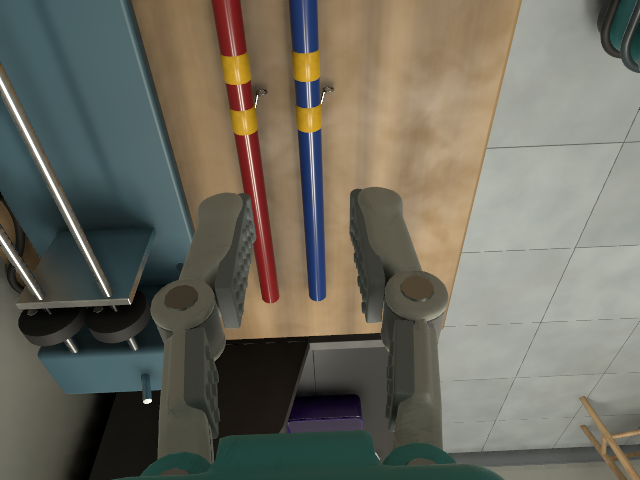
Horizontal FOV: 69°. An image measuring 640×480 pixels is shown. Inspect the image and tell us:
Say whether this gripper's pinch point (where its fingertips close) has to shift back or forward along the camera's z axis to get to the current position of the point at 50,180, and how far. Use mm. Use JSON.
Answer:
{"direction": "forward", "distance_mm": 108}

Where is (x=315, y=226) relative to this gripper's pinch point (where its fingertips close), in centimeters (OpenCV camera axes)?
(0.1, -0.9, 21.5)

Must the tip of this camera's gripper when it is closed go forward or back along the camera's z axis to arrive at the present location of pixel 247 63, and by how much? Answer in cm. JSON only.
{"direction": "forward", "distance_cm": 14.0}

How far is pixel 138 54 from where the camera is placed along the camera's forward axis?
0.832 feet

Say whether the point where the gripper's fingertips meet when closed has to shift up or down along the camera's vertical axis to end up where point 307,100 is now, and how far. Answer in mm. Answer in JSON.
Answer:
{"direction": "up", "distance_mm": 81}

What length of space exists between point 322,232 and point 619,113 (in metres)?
1.177

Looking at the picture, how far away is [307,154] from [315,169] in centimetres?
1.3

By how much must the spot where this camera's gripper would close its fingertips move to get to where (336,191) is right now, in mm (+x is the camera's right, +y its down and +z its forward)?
(17, -35, 214)

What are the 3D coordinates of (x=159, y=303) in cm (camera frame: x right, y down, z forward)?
(-3.2, 1.3, 9.4)

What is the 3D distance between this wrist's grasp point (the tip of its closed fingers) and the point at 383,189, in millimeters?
25

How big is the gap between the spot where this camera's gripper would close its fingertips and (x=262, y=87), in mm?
187

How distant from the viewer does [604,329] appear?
1798 millimetres

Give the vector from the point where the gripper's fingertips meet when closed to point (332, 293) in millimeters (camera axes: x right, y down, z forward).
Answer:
(16, 47, 287)

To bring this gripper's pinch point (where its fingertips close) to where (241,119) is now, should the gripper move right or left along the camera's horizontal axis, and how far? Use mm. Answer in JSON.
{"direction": "left", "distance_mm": 42}

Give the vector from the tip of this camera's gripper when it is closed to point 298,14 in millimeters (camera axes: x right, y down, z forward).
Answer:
(-6, -116, 120)

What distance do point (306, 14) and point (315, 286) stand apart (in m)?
0.207

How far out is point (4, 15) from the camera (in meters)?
0.238

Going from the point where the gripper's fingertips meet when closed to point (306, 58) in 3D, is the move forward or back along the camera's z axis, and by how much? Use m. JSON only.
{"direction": "forward", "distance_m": 0.134}

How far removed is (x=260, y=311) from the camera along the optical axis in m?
0.420

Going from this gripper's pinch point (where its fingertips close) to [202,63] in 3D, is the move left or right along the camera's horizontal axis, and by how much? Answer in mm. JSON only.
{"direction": "left", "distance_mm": 63}
